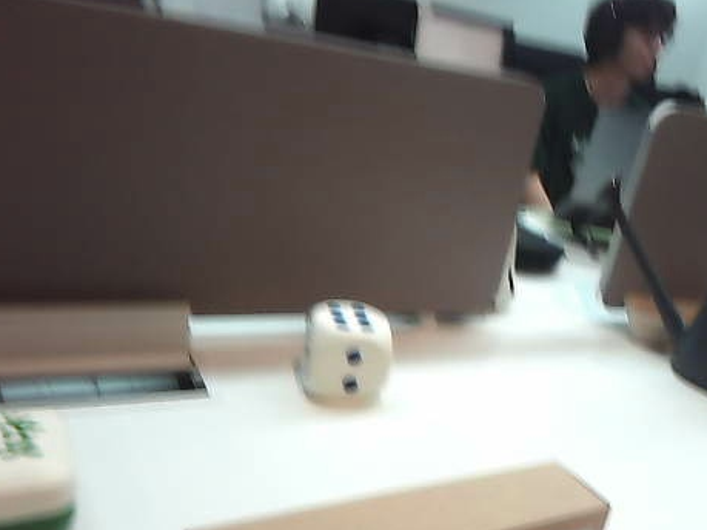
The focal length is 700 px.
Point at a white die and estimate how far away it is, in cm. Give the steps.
Position in the image: (345, 361)
Opposite edges: (338, 400), (354, 301)
Size in pixels = √((354 - 338)² + (400 - 301)²) = 100 px
Actual size ≈ 10.8 cm
Distance from the camera = focal length · actual size / size in pixels = 700 · 10.8 / 100 = 75.6 cm
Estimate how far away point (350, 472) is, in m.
0.605
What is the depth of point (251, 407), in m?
0.672
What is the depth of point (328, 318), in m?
0.704
